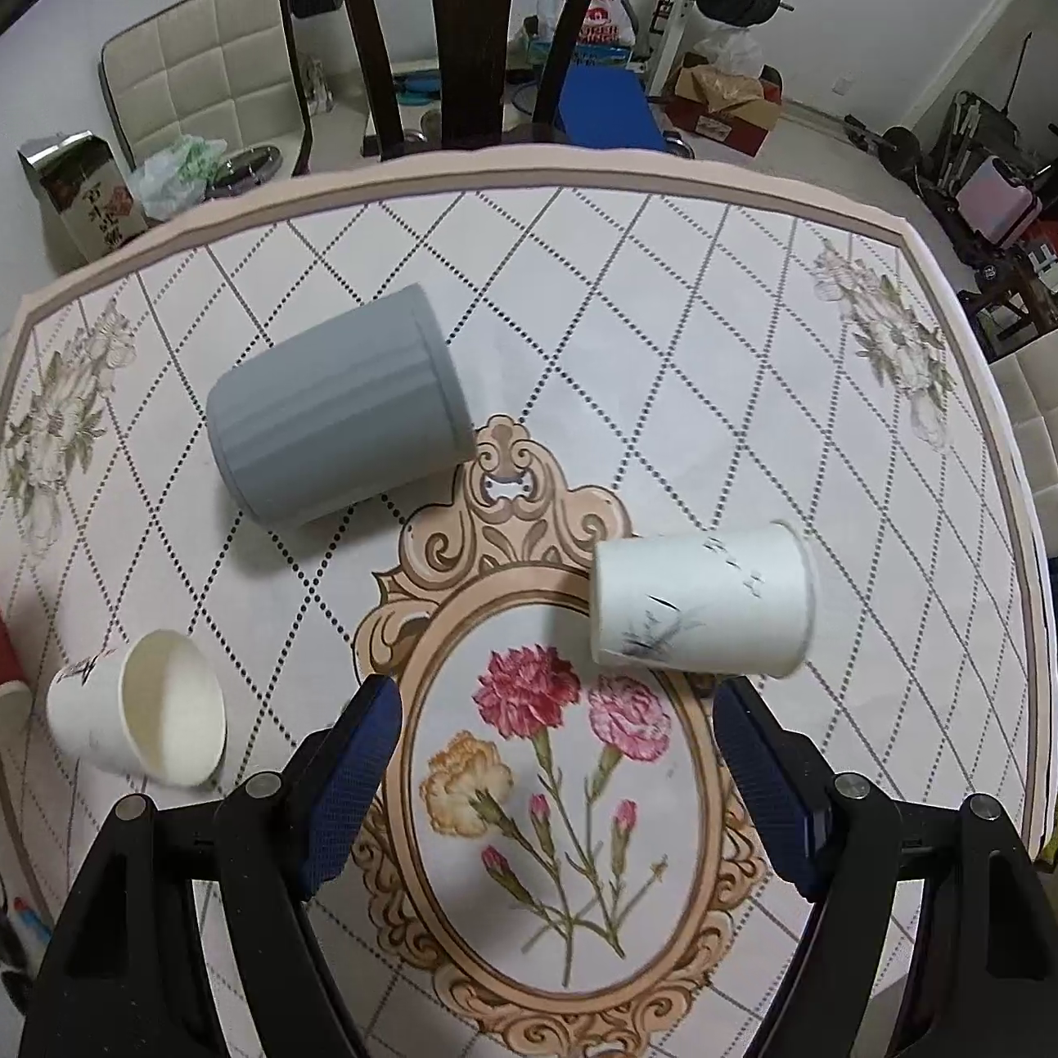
The white cup located at column 693, row 601 sits 19 cm from the camera.
A gripper closing on the white cup located at column 693, row 601 needs an opening of about 6 cm.
Between the white cup located at column 693, row 601 and the grey cup located at column 353, row 409, the distance is 15 cm.
